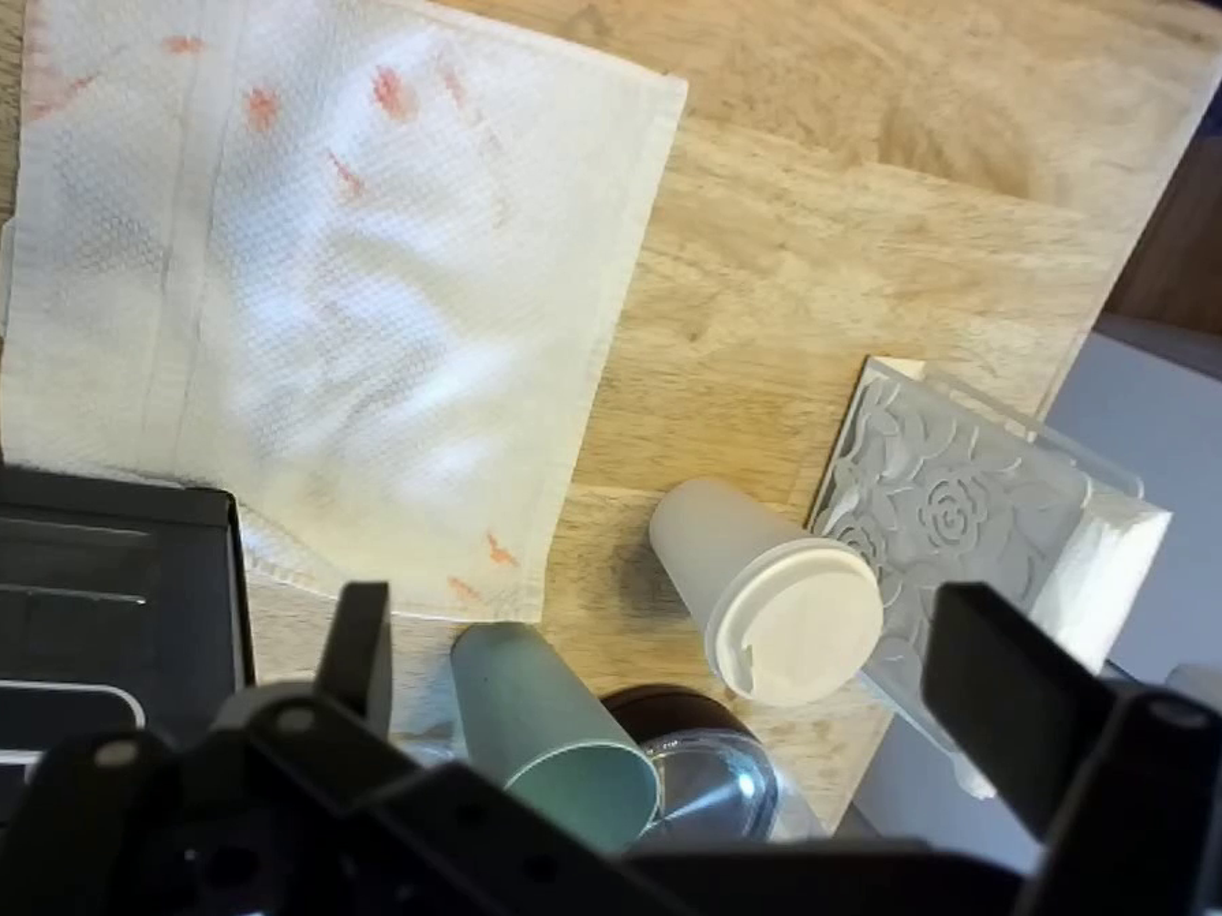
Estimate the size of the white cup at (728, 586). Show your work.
Actual span ≈ 11.9 cm
Edges: (653, 547), (866, 658)
Span in pixels = √((866 − 653)² + (658 − 547)²) = 240 px
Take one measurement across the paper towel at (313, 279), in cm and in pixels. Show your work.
Actual span ≈ 26.8 cm
Edges: (18, 197), (602, 361)
Span in pixels = √((602 − 18)² + (361 − 197)²) = 607 px
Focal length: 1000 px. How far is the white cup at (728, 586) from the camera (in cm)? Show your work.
Depth = focal length × actual span / span in pixels = 1000 × 11.9 / 240 = 49.6 cm
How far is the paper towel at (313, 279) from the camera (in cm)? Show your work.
Depth = focal length × actual span / span in pixels = 1000 × 26.8 / 607 = 44.2 cm
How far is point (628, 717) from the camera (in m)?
0.598
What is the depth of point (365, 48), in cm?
39.8
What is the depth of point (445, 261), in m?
0.449
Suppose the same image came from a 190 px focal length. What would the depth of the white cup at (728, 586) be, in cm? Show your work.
Depth = focal length × actual span / span in pixels = 190 × 11.9 / 240 = 9.4 cm
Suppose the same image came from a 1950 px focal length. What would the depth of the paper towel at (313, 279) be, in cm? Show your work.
Depth = focal length × actual span / span in pixels = 1950 × 26.8 / 607 = 86.1 cm
